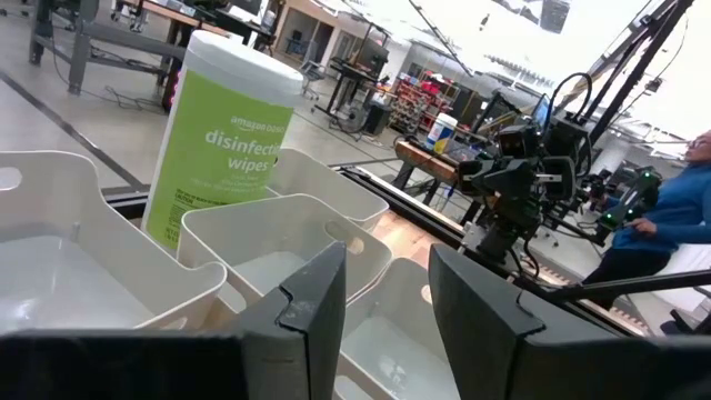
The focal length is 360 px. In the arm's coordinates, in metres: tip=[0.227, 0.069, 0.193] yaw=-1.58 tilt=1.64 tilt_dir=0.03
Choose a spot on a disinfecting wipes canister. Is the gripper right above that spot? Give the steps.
Disinfecting wipes canister: at (236, 99)
Spot straight below the gripper: below the image
Error right in the image ~ -0.124 m
Error up in the image ~ 0.210 m
Image right, in the arm's axes = (cos(yaw), sin(yaw)) = (cos(-1.58), sin(-1.58)) = (-0.009, -1.000)
Image up, in the arm's axes = (-sin(yaw), cos(yaw)) = (1.000, -0.009)
Move = error right * image right + error up * image up = -0.124 * (-0.009, -1.000) + 0.210 * (1.000, -0.009) = (0.211, 0.122) m
Goal = tip + move = (0.227, 0.069) + (0.211, 0.122) = (0.438, 0.191) m
Length of the move = sqrt(0.211**2 + 0.122**2) = 0.244 m
Lined up (within 0.02 m)? 0.244 >= 0.02, so no
